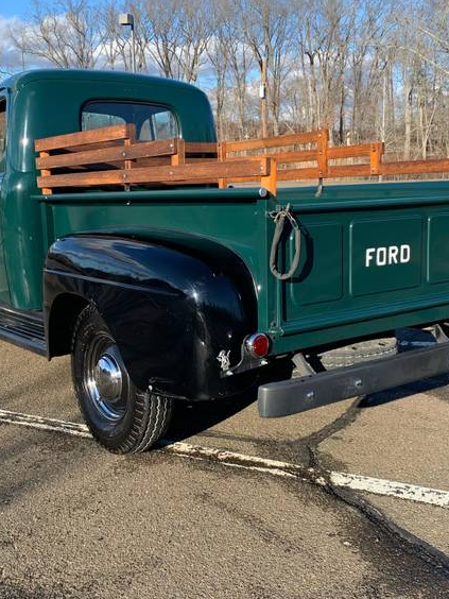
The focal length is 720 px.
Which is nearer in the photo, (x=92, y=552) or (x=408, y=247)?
(x=92, y=552)

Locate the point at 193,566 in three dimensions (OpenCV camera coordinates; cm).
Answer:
(-13, 110, 295)

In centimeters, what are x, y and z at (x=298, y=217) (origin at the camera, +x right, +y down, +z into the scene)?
(35, -38, 339)

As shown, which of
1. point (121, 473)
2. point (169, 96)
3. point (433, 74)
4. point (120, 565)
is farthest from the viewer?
point (433, 74)

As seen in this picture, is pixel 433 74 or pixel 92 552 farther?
pixel 433 74

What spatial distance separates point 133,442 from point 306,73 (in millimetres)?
64597

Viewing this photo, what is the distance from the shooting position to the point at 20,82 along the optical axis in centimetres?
504

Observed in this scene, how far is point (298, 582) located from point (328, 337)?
1.26m

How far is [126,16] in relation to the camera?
838 inches

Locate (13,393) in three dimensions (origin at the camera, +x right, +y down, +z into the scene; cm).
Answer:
(-155, 69, 522)

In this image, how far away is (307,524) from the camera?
3.29 m

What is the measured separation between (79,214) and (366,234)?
1.79 m

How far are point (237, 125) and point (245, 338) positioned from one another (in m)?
61.8

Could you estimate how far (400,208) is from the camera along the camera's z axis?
3.93 meters

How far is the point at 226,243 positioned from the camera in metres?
3.46

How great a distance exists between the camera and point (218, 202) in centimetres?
343

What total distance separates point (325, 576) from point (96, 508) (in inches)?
46.4

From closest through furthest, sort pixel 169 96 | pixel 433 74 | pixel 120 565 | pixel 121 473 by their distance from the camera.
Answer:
pixel 120 565, pixel 121 473, pixel 169 96, pixel 433 74

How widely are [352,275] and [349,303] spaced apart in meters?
0.14

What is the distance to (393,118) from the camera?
68120 mm

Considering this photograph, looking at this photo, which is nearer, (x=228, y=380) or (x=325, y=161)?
(x=228, y=380)

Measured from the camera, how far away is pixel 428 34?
141 feet

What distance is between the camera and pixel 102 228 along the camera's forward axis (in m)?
4.19
